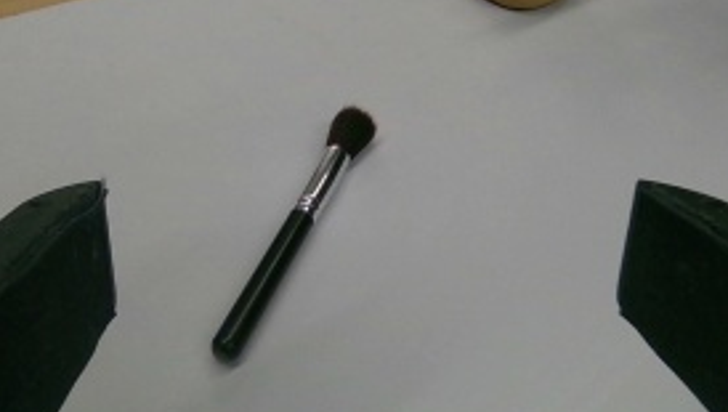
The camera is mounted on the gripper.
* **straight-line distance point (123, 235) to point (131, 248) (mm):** 9
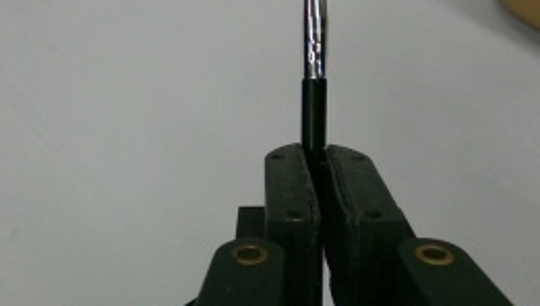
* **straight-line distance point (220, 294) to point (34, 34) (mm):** 240
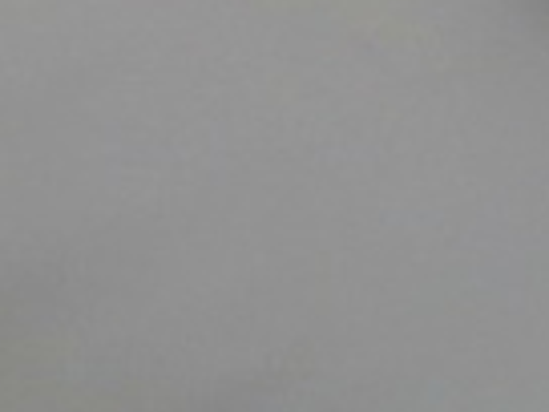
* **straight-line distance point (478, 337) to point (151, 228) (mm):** 96
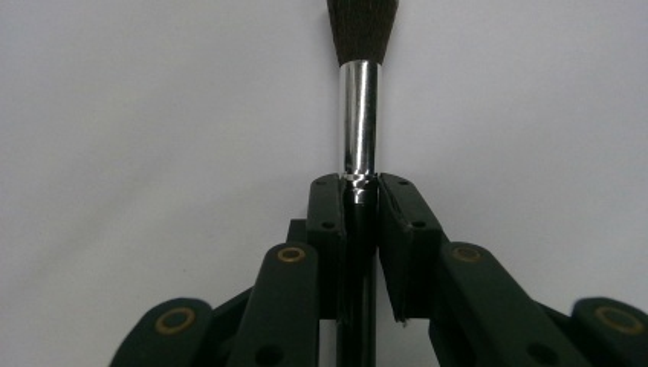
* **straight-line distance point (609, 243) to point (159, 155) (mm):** 155
